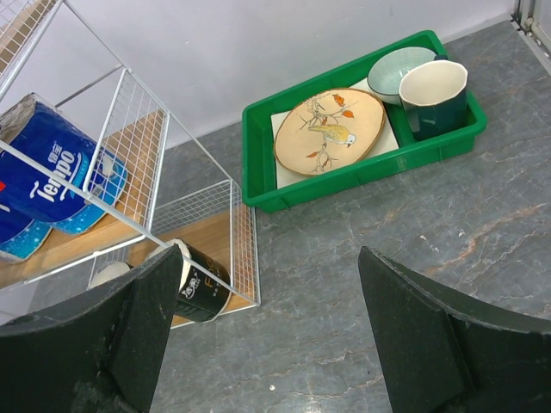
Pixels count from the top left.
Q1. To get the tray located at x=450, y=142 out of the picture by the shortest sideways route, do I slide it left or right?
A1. Right

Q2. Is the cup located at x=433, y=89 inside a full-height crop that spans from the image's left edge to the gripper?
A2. No

